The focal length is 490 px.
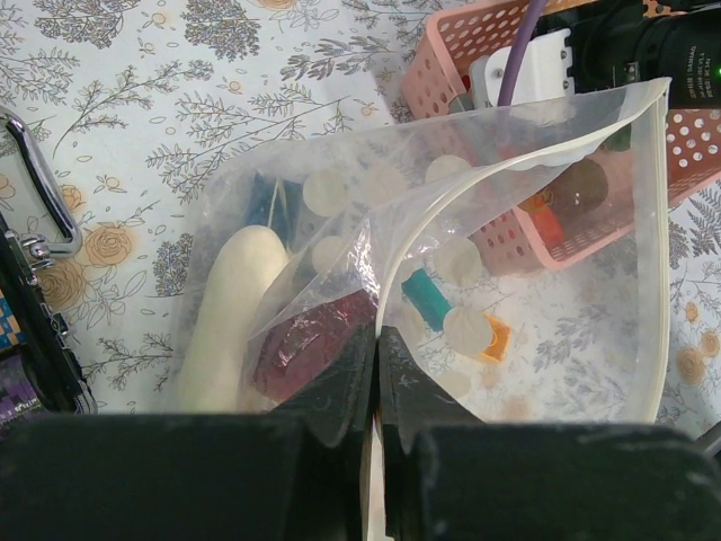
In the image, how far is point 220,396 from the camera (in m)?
0.28

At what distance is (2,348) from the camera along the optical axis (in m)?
0.27

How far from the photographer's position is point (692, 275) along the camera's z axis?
50.1 cm

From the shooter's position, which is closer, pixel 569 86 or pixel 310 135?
pixel 569 86

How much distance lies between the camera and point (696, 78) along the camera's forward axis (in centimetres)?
27.0

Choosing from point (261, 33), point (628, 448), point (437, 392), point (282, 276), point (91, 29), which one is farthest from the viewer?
point (261, 33)

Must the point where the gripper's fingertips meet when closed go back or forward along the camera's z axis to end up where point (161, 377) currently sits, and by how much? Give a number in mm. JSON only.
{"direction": "forward", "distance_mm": 169}

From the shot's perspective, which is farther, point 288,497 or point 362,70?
point 362,70

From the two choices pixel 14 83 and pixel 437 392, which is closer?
pixel 437 392

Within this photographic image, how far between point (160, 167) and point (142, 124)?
0.03 meters

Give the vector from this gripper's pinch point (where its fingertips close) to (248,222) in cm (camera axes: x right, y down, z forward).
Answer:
(-8.3, -5.4, 19.3)

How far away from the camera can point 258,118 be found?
0.38 m

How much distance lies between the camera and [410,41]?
1.451 feet

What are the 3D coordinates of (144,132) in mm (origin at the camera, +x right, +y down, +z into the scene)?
(-152, -97, 348)

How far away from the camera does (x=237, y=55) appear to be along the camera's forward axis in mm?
384

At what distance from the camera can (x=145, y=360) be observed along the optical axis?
1.042ft

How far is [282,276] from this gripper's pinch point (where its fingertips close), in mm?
150

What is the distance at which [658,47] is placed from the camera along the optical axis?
11.17 inches

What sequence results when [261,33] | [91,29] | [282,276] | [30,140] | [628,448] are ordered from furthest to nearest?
[261,33] → [91,29] → [30,140] → [282,276] → [628,448]

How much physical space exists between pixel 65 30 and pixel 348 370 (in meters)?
0.37

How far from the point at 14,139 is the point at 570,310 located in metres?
0.45

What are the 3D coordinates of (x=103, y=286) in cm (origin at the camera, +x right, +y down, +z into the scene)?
(-16.6, 1.1, 31.8)

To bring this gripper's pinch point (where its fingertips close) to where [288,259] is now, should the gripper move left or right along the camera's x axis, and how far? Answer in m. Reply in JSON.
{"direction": "left", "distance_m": 0.048}

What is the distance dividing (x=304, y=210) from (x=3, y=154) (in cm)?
19.4

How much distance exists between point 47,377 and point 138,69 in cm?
22.2

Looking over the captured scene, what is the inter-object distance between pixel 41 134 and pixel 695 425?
0.61 m

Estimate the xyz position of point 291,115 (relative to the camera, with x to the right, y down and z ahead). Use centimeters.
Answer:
(-5.4, -12.3, 38.8)
